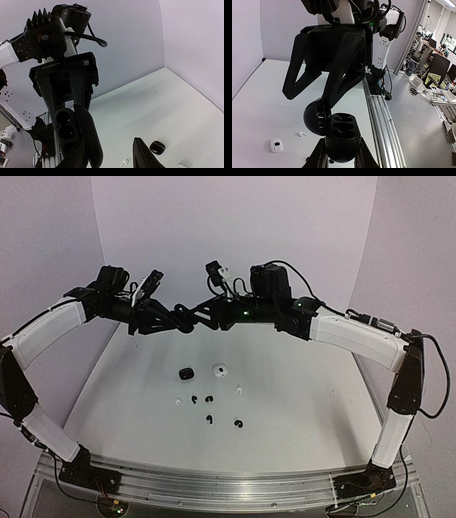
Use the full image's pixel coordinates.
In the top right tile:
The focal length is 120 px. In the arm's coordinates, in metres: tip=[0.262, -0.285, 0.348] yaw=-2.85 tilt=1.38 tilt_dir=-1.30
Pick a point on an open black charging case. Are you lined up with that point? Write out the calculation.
Open black charging case: pixel (342, 137)
Where the gripper would land if lowered straight down: (340, 143)
Error right in the picture: about -0.003 m
Error up in the picture: about -0.010 m (measured parallel to the ground, though from here the point appears above the landing spot)
Picture right, in the arm's axes = (cos(yaw), sin(yaw)) = (cos(-2.85), sin(-2.85)) = (-0.958, -0.287)
Picture up, in the arm's axes = (-sin(yaw), cos(yaw)) = (0.287, -0.958)
Move = error right * picture right + error up * picture up = -0.003 * (-0.958, -0.287) + (-0.010) * (0.287, -0.958) = (0.000, 0.010) m
Goal = tip + move = (0.262, -0.285) + (0.000, 0.010) = (0.262, -0.275) m
Length of the move = sqrt(0.000^2 + 0.010^2) = 0.010 m
Lined up (within 0.02 m)? 0.010 < 0.02, so yes
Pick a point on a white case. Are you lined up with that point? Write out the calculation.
White case: pixel (276, 145)
Where the gripper would land if lowered straight down: (340, 143)
Error right in the picture: about -0.179 m
Error up in the picture: about 0.096 m
Picture right, in the arm's axes = (cos(yaw), sin(yaw)) = (cos(-2.85), sin(-2.85)) = (-0.958, -0.287)
Picture up, in the arm's axes = (-sin(yaw), cos(yaw)) = (0.287, -0.958)
Move = error right * picture right + error up * picture up = -0.179 * (-0.958, -0.287) + 0.096 * (0.287, -0.958) = (0.199, -0.041) m
Goal = tip + move = (0.262, -0.285) + (0.199, -0.041) = (0.461, -0.326) m
Length of the move = sqrt(0.199^2 + (-0.041)^2) = 0.203 m
Lined up (within 0.02 m)? 0.203 >= 0.02, so no
